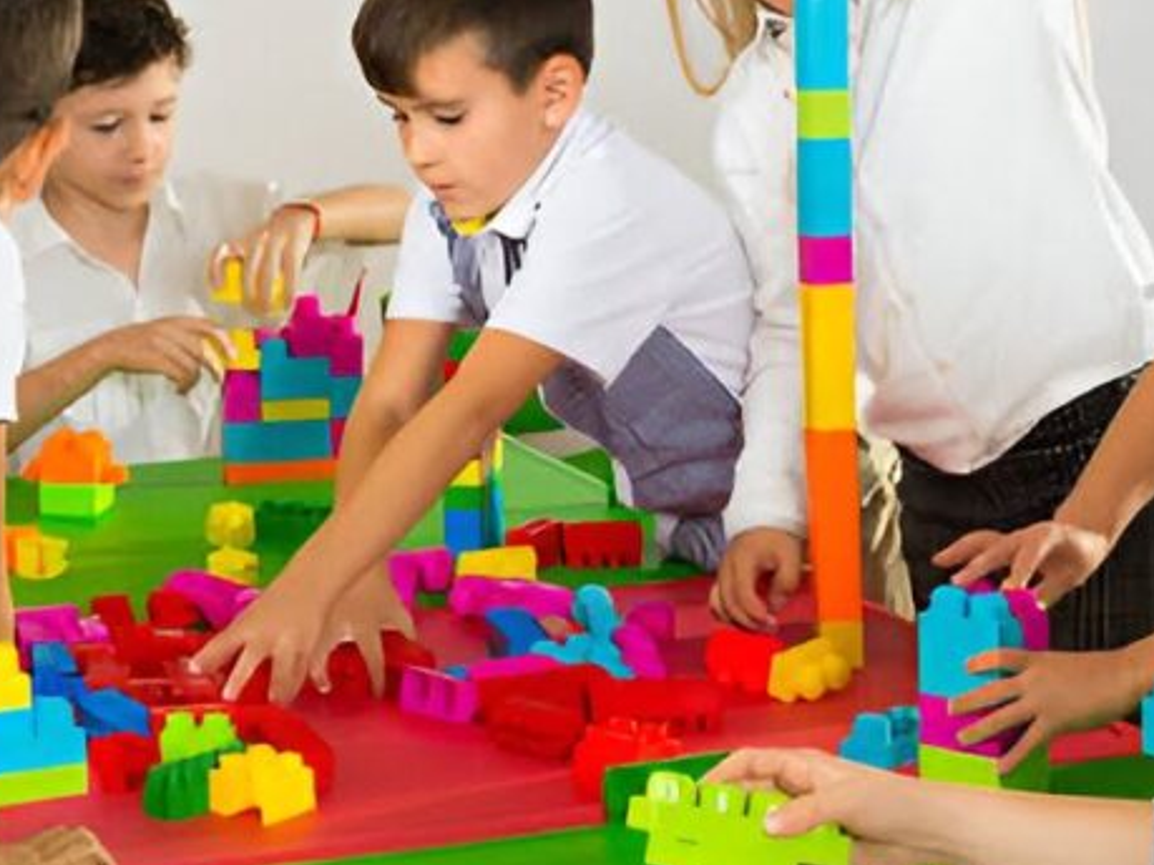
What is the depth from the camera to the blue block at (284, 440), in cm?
248.4
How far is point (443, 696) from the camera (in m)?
1.839
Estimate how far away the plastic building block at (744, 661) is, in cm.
188.4
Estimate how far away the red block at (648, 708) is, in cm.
178.6
